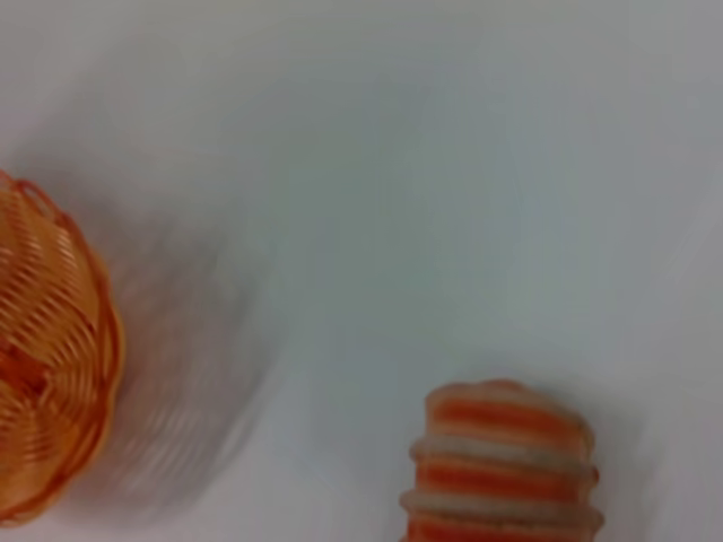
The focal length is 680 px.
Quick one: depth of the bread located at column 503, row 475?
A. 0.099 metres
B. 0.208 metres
B
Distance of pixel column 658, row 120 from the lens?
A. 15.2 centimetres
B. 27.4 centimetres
B
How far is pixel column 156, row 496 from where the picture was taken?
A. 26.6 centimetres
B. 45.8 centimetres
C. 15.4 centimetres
A
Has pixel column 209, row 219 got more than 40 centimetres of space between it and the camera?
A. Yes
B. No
B
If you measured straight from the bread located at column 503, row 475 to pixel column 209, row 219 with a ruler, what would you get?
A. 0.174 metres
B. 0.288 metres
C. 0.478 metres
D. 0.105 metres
A
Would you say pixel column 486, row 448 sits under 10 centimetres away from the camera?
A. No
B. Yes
A
